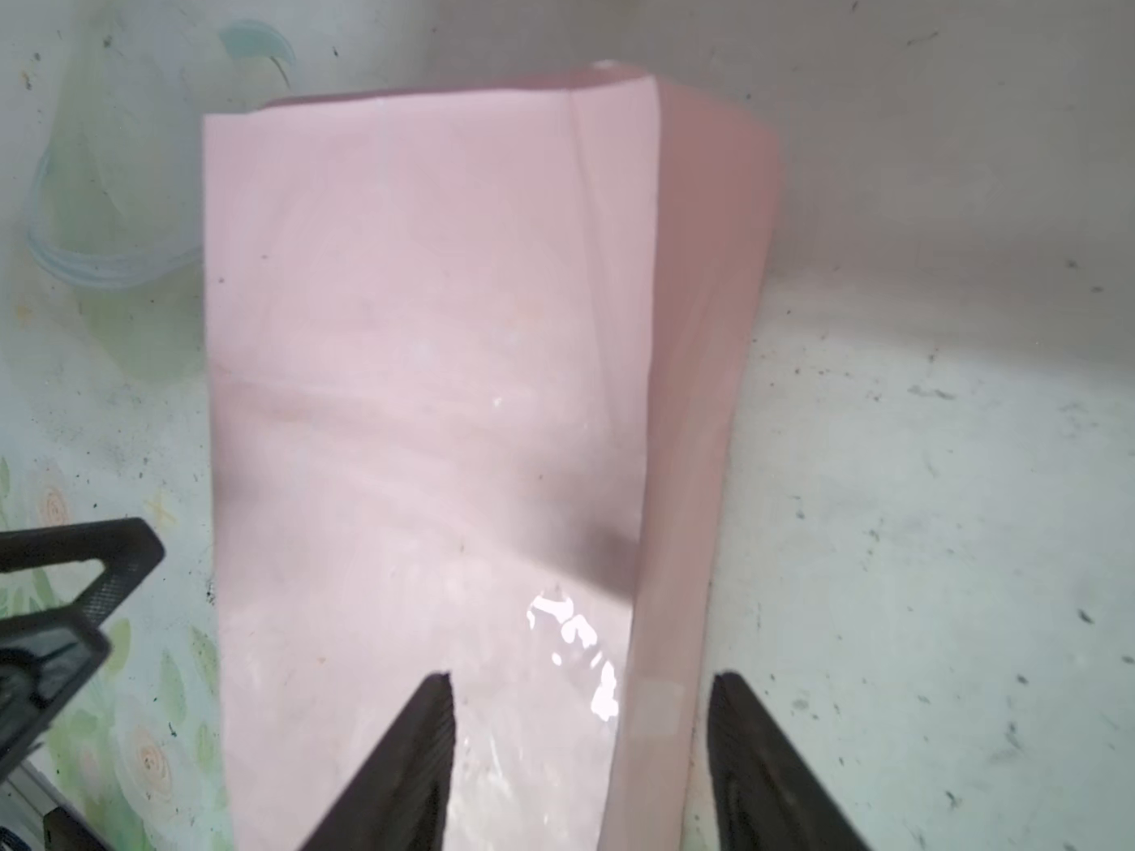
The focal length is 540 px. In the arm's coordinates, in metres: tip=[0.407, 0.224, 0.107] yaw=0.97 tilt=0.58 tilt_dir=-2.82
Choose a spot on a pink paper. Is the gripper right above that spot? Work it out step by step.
Pink paper: at (484, 264)
Spot straight below the gripper: (616, 650)
Offset right in the image ≈ -0.025 m
Offset up in the image ≈ 0.072 m
Image right, in the arm's axes = (cos(yaw), sin(yaw)) = (cos(0.97), sin(0.97)) = (0.565, 0.825)
Image up, in the arm's axes = (-sin(yaw), cos(yaw)) = (-0.825, 0.565)
Move = offset right × image right + offset up × image up = -0.025 × (0.565, 0.825) + 0.072 × (-0.825, 0.565) = (-0.074, 0.020) m
New position = tip + move = (0.407, 0.224) + (-0.074, 0.020) = (0.333, 0.244) m
Distance to move = √((-0.074)² + 0.020²) = 0.077 m
Lined up (within 0.02 m)? 0.077 ≥ 0.02, so no
